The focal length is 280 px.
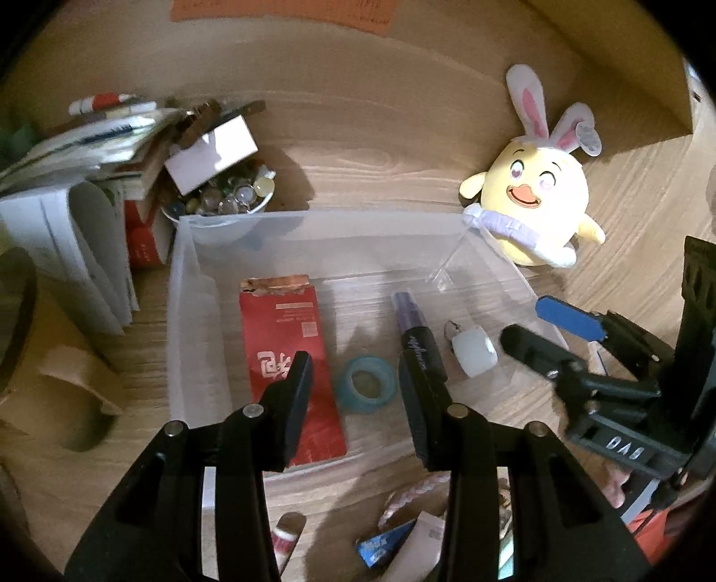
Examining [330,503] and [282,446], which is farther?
[330,503]

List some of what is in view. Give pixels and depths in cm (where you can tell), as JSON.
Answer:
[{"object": "small white ring-shaped case", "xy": [475, 356]}, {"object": "small white box", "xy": [210, 157], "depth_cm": 17.3}, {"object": "wood tabletop", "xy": [381, 157], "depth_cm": 30.8}]

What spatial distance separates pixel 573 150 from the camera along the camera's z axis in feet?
0.891

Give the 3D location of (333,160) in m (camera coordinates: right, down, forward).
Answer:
(-0.028, -0.149, 0.292)

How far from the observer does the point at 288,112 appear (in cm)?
22.9

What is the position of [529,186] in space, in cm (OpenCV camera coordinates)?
(21.1, -12.7, 27.2)

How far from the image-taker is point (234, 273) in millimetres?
200

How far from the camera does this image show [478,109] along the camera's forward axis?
0.277 meters

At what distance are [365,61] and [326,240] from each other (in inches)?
7.57

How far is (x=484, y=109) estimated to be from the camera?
0.915ft

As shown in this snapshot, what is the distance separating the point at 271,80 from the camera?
19.5cm

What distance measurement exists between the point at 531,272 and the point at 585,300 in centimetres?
10.4

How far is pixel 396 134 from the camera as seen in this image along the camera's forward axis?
287 millimetres

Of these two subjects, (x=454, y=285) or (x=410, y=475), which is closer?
(x=410, y=475)

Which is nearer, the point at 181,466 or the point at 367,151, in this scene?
the point at 181,466

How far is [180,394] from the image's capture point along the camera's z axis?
3.50 inches

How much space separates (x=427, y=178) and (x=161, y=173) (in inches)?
12.76

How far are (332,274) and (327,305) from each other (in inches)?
1.26
